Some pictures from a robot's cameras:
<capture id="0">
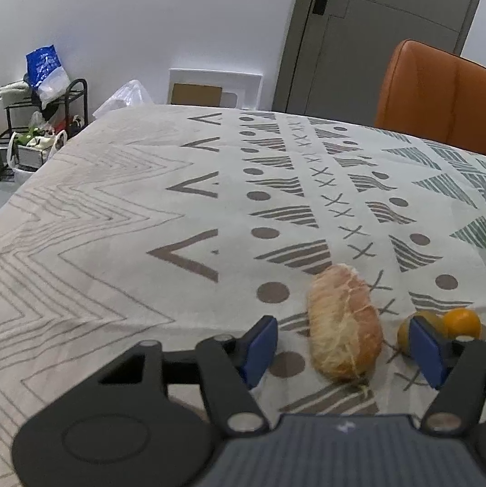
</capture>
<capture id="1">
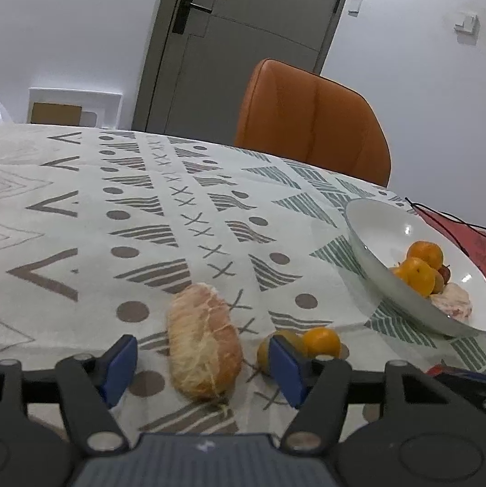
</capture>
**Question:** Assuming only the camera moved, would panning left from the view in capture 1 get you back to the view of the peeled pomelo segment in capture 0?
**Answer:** yes

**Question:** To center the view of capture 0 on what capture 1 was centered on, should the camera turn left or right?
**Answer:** right

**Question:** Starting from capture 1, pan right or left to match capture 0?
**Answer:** left

